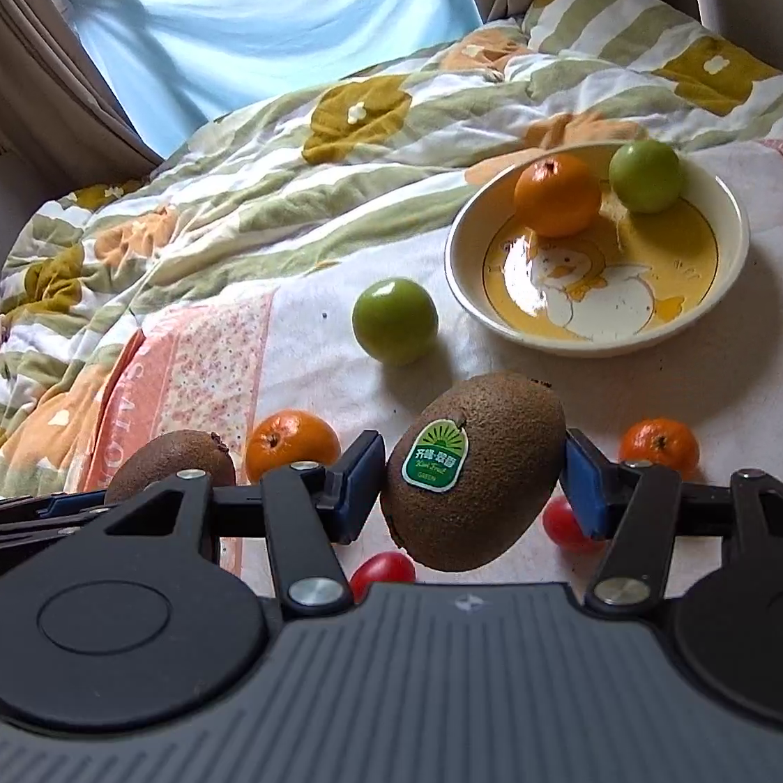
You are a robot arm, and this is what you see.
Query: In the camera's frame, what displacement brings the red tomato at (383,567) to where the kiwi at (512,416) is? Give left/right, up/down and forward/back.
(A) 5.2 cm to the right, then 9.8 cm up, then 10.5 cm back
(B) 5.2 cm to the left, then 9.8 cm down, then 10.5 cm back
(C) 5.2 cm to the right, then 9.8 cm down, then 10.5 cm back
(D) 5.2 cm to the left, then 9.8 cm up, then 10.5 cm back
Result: A
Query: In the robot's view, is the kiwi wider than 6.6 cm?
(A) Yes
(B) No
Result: B
